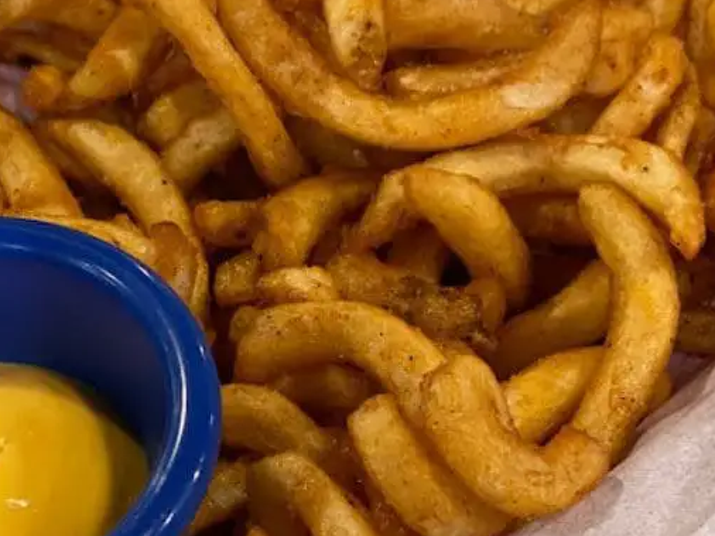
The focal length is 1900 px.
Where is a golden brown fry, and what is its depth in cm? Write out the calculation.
Location: (385, 112)
Edges: (229, 33), (563, 103)
Size in the image = sqrt((563 - 229)^2 + (103 - 33)^2) = 341 px
True size: about 5.6 cm
Depth = focal length * true size / size in the image = 1900 * 5.6 / 341 = 31.2 cm
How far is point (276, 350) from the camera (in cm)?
30.6
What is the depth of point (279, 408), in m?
0.305
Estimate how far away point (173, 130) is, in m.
0.343
